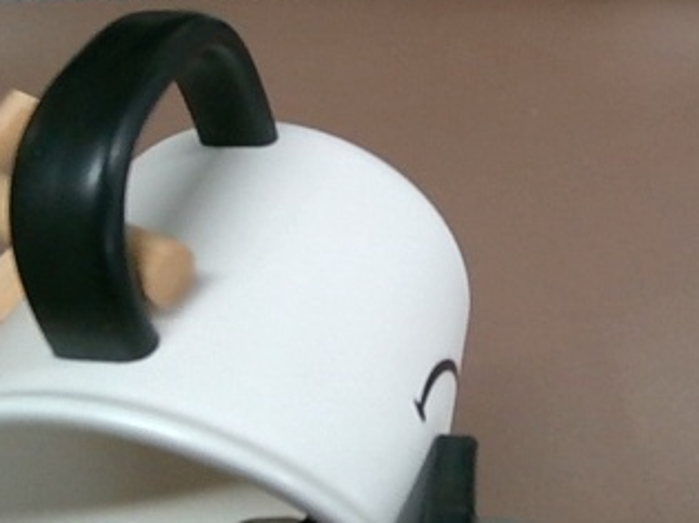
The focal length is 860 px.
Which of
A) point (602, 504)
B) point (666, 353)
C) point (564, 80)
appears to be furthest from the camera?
point (564, 80)

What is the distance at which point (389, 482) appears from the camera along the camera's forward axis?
133 mm

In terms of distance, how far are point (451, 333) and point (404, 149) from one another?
381 mm

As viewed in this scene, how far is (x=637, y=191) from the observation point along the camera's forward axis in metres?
0.547

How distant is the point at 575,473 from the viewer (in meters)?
0.474

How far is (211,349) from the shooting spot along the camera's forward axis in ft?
0.424

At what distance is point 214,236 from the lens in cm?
15.0

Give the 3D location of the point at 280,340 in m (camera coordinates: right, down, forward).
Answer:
(-0.010, 0.012, 0.134)

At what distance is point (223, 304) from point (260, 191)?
0.031 metres

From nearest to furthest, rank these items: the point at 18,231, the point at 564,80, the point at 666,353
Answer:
the point at 18,231 < the point at 666,353 < the point at 564,80

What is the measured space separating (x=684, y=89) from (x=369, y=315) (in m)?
0.514

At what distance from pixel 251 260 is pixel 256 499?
8.1cm

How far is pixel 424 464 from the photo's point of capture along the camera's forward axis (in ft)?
0.476

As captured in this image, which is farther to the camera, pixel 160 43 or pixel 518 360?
pixel 518 360

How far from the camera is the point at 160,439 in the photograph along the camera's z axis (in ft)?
0.392

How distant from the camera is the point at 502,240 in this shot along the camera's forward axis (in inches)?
20.56

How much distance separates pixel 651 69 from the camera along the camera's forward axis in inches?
23.11

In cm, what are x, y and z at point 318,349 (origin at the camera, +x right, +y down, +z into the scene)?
(-0.4, 1.3, 13.6)

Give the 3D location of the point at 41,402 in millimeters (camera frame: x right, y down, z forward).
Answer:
(-41, 19, 124)

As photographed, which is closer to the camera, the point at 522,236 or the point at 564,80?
the point at 522,236

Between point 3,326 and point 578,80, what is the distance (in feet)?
1.632

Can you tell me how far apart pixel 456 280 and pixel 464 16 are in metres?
0.446
